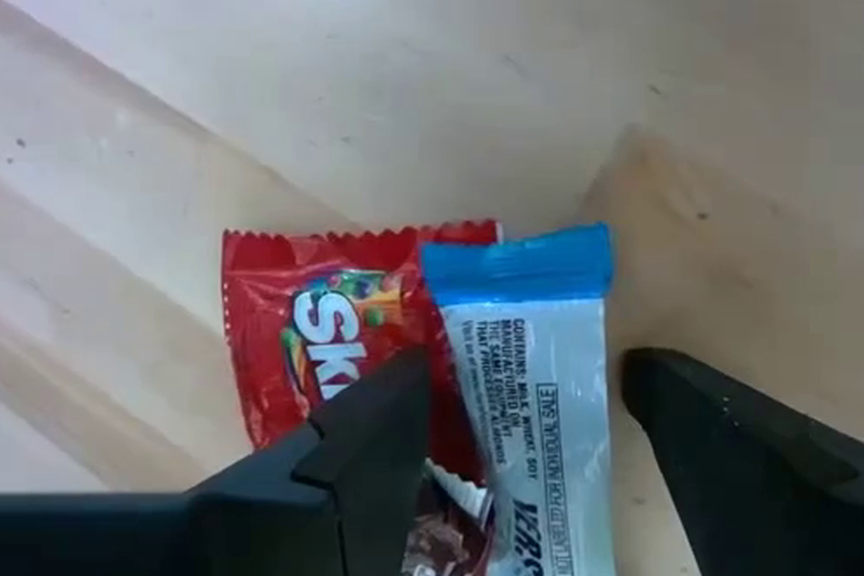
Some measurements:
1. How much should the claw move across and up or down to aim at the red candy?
Left: 1.8 inches, up: 0.4 inches
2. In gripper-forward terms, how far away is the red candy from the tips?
About 0.4 inches
